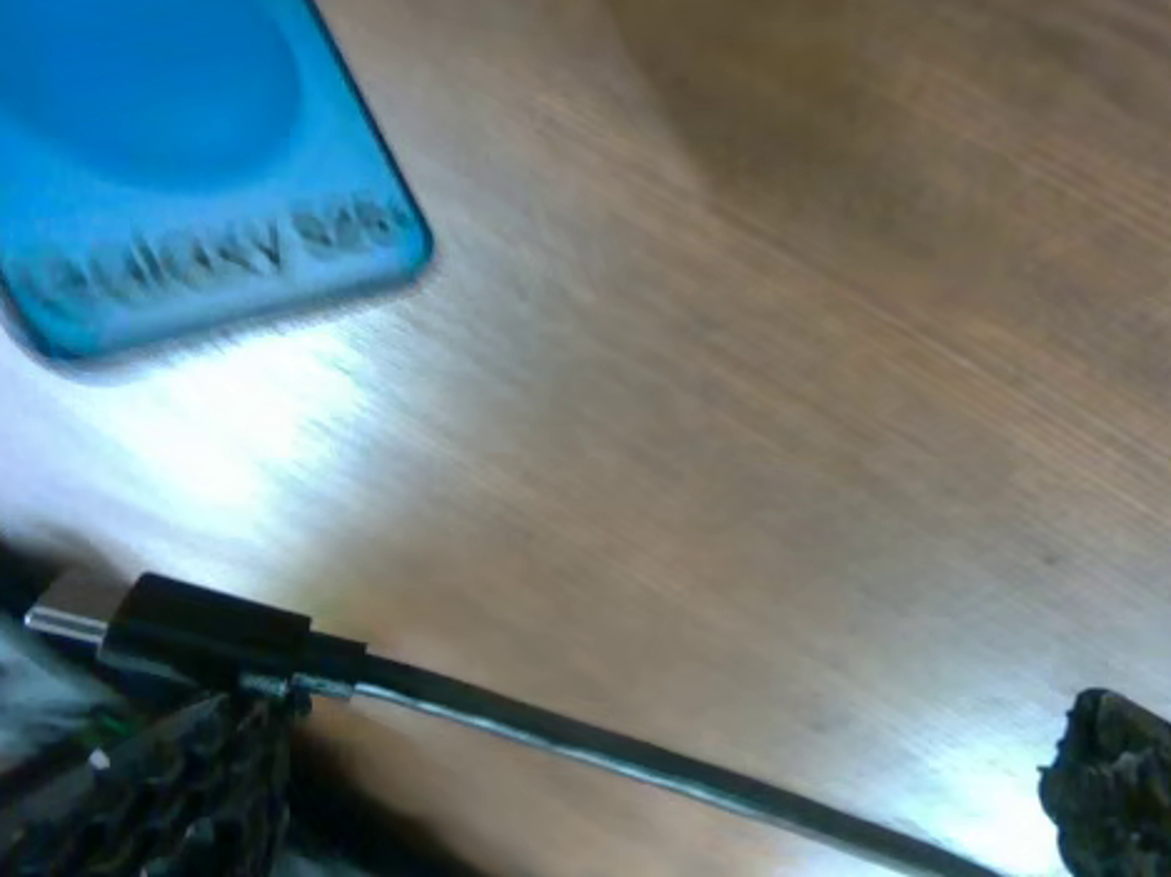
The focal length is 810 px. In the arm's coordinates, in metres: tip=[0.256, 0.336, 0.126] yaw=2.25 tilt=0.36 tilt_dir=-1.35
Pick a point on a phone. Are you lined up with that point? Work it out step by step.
Phone: pixel (136, 116)
Spot straight below the gripper: (841, 430)
Error right in the image: about -0.115 m
Error up in the image: about 0.074 m
Image right, in the arm's axes = (cos(yaw), sin(yaw)) = (cos(2.25), sin(2.25)) = (-0.628, 0.778)
Image up, in the arm's axes = (-sin(yaw), cos(yaw)) = (-0.778, -0.628)
Move = error right * image right + error up * image up = -0.115 * (-0.628, 0.778) + 0.074 * (-0.778, -0.628) = (0.015, -0.136) m
New position = tip + move = (0.256, 0.336) + (0.015, -0.136) = (0.271, 0.200) m
Length of the move = sqrt(0.015^2 + (-0.136)^2) = 0.137 m
Lined up (within 0.02 m)? 0.137 >= 0.02, so no
